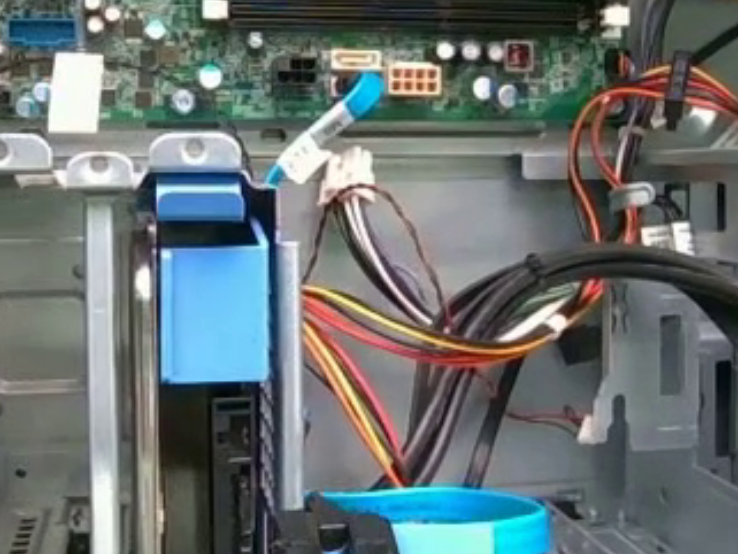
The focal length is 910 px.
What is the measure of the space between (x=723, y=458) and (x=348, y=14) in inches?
8.91

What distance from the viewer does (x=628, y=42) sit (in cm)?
34.4

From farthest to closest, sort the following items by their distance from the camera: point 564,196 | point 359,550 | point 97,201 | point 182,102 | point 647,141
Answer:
1. point 564,196
2. point 647,141
3. point 182,102
4. point 97,201
5. point 359,550

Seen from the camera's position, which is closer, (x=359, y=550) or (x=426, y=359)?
(x=359, y=550)

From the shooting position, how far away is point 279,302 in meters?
0.19

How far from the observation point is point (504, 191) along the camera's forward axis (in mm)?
349

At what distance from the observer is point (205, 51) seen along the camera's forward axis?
305 millimetres

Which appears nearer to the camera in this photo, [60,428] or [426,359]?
[426,359]

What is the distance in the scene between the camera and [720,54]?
364mm

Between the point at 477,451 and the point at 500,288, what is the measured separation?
0.08 metres

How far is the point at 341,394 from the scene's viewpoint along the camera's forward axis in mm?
271

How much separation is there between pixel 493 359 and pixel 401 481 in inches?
1.84

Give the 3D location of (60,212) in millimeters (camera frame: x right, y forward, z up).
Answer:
(-109, 313, 23)

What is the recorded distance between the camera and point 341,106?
268mm

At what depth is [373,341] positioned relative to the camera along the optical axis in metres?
0.27

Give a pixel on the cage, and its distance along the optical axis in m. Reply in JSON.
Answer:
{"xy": [12, 302], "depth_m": 0.313}

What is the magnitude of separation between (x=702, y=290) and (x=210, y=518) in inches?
6.25

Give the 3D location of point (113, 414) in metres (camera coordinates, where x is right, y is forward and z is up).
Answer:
(-0.050, 0.177, -0.027)
